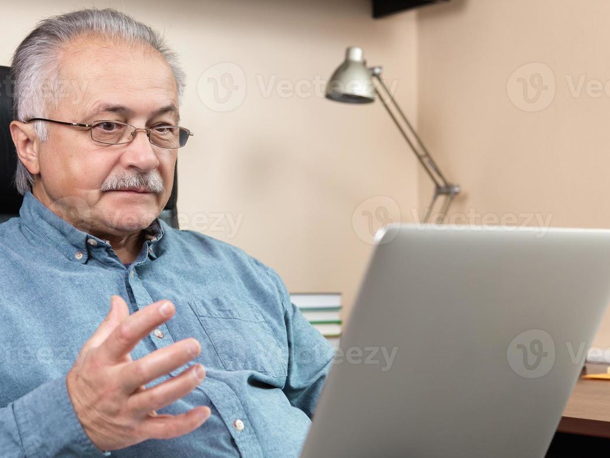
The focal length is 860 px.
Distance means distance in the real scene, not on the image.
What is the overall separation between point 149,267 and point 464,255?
2.32 ft

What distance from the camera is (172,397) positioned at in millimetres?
772

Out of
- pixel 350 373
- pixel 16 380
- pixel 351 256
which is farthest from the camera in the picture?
pixel 351 256

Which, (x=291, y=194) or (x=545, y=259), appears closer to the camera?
(x=545, y=259)

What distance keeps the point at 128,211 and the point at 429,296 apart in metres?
0.66

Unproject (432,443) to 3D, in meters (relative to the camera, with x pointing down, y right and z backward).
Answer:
(0.20, 0.12, -0.81)

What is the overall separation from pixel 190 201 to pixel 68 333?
0.99 m

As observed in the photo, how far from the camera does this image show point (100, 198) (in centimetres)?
124

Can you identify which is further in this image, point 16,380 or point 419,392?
point 16,380

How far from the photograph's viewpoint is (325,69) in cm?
234

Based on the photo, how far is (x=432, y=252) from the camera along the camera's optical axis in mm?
684

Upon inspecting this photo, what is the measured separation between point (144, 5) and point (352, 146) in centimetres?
69

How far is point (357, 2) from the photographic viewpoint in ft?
7.95

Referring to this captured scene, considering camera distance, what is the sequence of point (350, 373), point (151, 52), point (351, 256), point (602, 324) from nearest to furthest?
point (350, 373) < point (151, 52) < point (602, 324) < point (351, 256)

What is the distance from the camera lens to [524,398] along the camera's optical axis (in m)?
0.88

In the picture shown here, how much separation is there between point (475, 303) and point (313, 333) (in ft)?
2.29

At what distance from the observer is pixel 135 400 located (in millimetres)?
784

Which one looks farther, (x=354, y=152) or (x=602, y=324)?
(x=354, y=152)

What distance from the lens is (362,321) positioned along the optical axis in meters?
0.67

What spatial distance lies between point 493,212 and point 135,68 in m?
1.24

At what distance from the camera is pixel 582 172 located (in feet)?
6.67

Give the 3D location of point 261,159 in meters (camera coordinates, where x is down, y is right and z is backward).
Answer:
(-0.18, -0.11, -2.21)

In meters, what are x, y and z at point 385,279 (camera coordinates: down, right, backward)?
(0.04, 0.06, -0.66)
